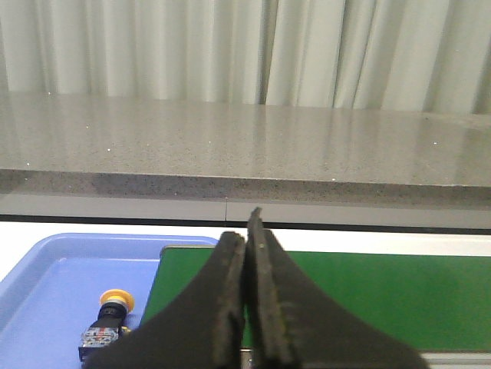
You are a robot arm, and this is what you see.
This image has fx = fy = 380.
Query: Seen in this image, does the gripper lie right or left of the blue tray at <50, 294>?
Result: right
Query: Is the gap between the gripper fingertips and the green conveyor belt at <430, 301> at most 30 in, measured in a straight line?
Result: Yes
